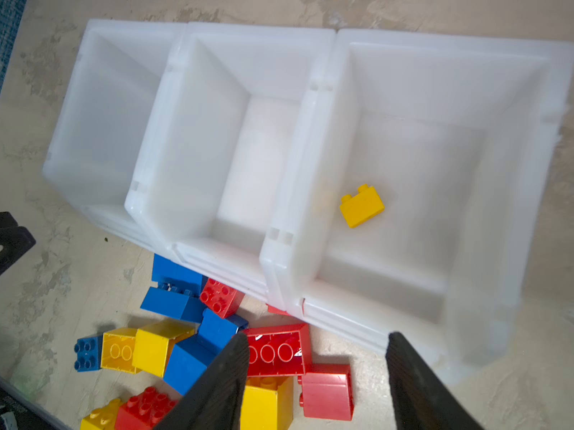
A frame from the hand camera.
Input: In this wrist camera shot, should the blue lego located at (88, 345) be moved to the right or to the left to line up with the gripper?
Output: Right.
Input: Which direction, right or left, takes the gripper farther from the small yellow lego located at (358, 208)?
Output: Left.
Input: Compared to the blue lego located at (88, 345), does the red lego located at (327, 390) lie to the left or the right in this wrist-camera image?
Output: Right.
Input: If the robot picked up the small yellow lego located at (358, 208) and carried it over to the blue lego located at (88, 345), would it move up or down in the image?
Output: Down.
